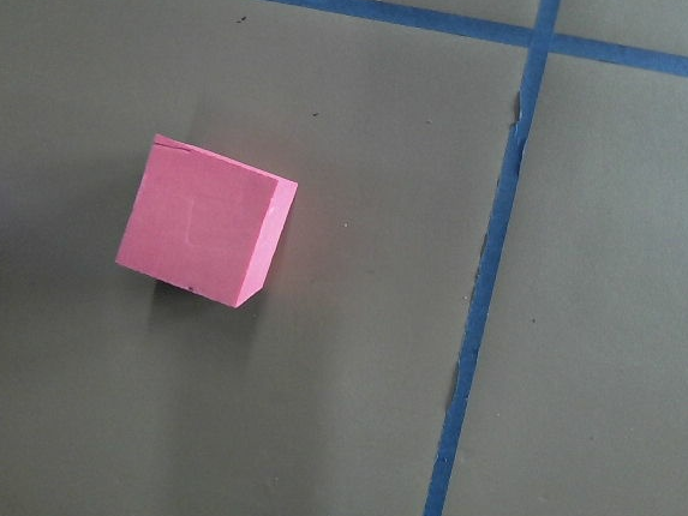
How far from the camera would you say the surface at column 3, row 258 is?
Answer:
roughly 319 mm
How far off is the surface at column 76, row 250 from whoever took this picture?
Answer:
roughly 315 mm
Work out how far the surface at column 448, row 178 is from the surface at column 407, row 27.
Answer:
roughly 83 mm
How far back from the lens is the surface at column 653, row 391?
Answer:
roughly 302 mm
What is the distance between the camera and the surface at column 71, row 12?
Answer:
roughly 303 mm
From the camera's point of view, is the surface at column 448, row 178 more than 600 mm away? (Y/N)
Answer:
N
Work out how far the surface at column 428, row 93 is from the camera's viewpoint.
Answer:
roughly 295 mm
